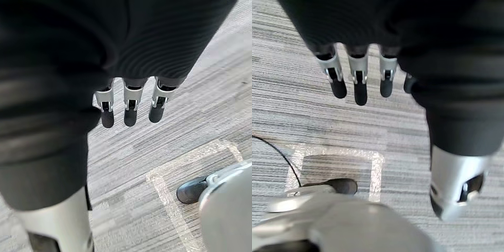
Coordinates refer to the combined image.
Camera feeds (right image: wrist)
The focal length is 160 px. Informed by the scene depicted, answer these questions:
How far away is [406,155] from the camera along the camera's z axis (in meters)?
0.62

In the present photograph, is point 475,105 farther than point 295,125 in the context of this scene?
No

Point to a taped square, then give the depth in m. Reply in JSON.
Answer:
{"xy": [376, 174], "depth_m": 0.581}

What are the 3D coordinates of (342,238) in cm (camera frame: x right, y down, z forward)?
(-3.5, 10.8, 15.0)

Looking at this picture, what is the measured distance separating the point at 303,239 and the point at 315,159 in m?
0.41

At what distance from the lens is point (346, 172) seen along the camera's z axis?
560 mm

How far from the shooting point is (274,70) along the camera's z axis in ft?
1.92

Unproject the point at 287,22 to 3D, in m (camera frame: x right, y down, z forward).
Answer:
(-0.352, -0.401, 0.632)

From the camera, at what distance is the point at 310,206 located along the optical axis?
0.20 m

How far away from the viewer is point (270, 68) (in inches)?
22.92

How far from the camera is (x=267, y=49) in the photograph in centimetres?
59.5

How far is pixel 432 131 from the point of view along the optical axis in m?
0.06

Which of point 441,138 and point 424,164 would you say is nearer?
point 441,138

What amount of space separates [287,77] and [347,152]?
0.35 metres

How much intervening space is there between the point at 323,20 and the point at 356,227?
0.578 ft

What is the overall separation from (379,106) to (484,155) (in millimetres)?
591

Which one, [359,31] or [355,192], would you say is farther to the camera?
[355,192]

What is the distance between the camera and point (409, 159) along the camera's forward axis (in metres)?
0.62
